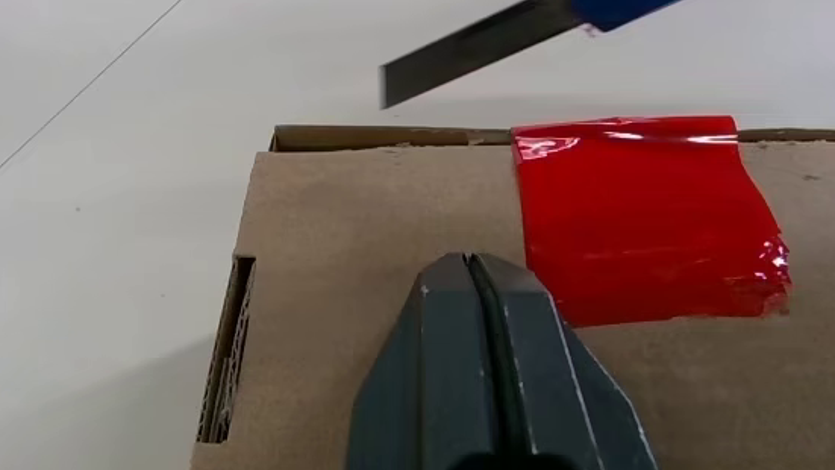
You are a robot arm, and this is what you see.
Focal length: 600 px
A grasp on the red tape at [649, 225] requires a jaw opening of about 5 cm.
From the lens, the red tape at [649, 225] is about 11 cm away.
